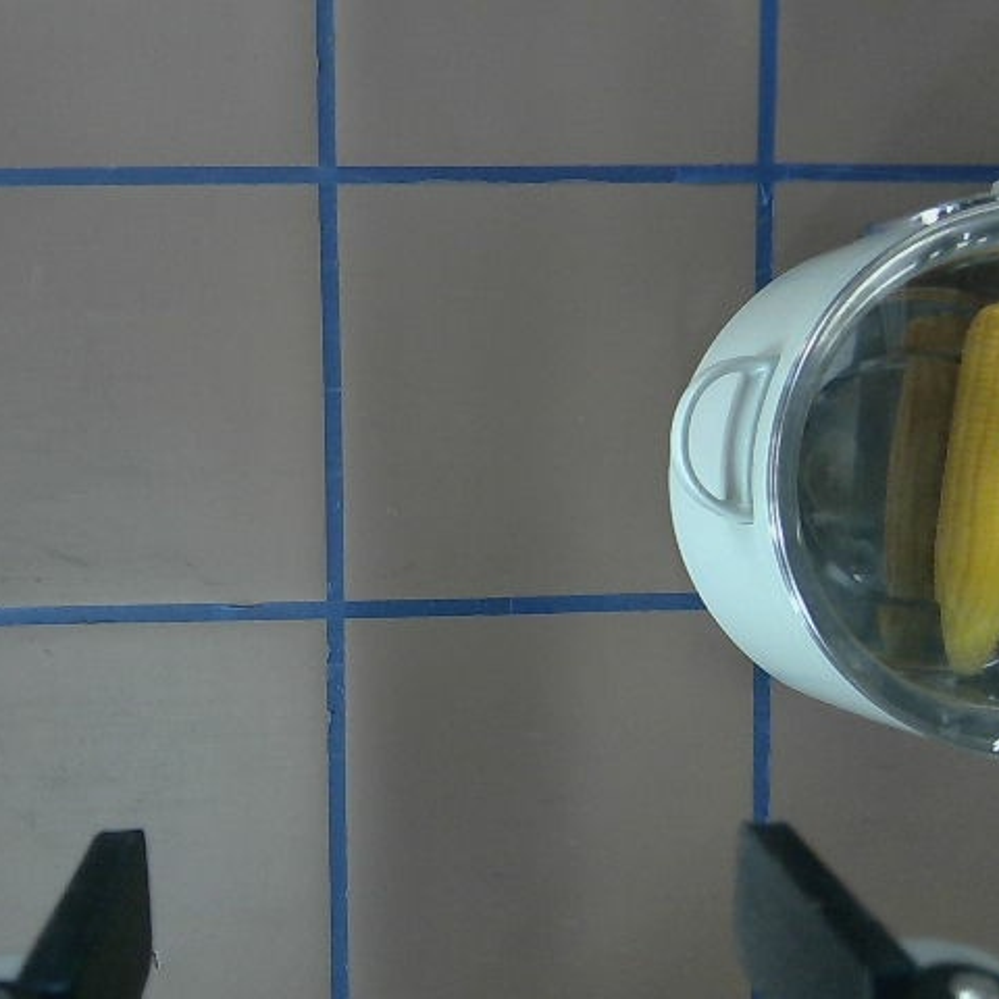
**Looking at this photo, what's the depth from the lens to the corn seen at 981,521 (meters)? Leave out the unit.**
0.458

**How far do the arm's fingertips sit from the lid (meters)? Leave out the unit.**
0.447

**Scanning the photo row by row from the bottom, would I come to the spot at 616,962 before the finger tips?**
yes

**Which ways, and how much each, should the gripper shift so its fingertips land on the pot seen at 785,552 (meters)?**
0.166 to the right, then 0.011 up, then 0.246 forward

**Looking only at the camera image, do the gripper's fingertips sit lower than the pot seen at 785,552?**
yes

